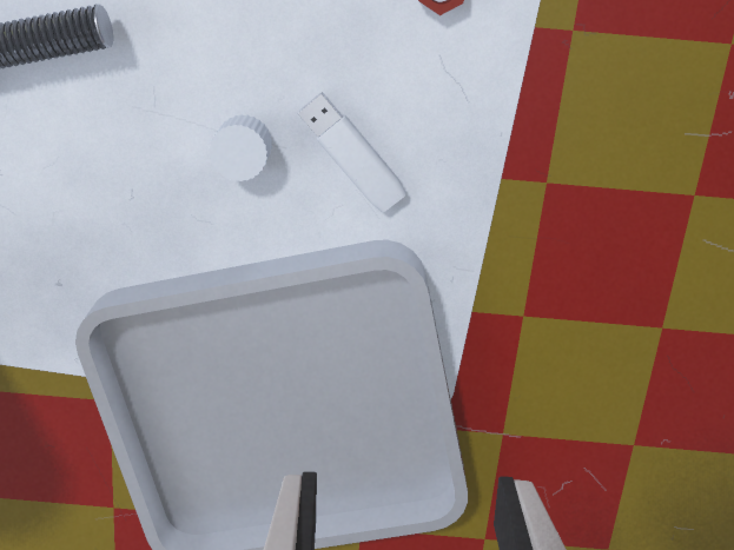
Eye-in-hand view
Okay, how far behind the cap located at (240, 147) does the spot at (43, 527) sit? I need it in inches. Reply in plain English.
Relative to the camera, the spot at (43, 527) is deeper than the cap located at (240, 147) by 3.6 inches.

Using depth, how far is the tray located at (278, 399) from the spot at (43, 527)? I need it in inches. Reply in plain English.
Going straight from the tray located at (278, 399) to the spot at (43, 527) covers 5.4 inches.

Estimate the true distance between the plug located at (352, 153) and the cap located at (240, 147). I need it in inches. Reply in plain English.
The segment joining the plug located at (352, 153) and the cap located at (240, 147) has a length of 1.7 inches.

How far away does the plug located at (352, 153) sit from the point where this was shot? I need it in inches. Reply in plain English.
In camera coordinates, the plug located at (352, 153) has a depth of 13.2 inches.

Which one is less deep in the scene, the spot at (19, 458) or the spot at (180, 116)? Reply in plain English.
Comparing the spot at (19, 458) and the spot at (180, 116), the smaller distance from the camera belongs to the spot at (180, 116).

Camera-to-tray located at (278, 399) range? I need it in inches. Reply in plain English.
The camera's distance to the tray located at (278, 399) comes out to 15.1 inches.

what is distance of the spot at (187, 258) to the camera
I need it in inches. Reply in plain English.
The spot at (187, 258) sits 14.2 inches from the camera.

